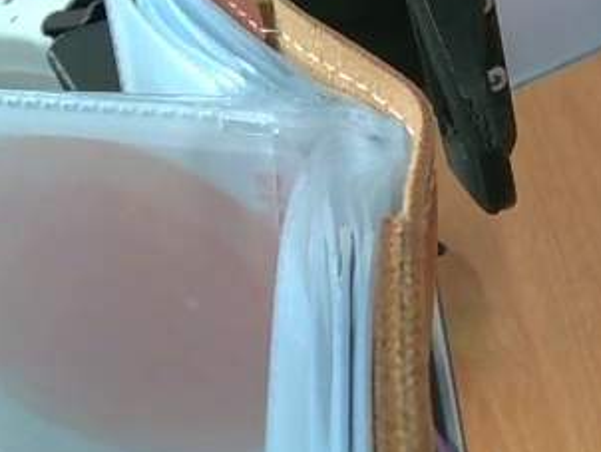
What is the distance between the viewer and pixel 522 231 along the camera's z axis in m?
0.577

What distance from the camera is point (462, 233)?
1.997ft

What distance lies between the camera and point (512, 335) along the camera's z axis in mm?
522

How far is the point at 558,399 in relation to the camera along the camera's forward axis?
47.4 cm

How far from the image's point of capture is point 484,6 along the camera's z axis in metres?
0.171

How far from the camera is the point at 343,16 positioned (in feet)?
0.668

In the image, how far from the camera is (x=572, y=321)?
503 mm

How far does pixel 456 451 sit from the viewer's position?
1.593ft

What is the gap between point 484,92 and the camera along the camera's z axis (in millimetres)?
158

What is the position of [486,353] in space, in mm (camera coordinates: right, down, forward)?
(128, 87, 525)

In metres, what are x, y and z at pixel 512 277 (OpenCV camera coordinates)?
(0.153, 0.037, 0.554)
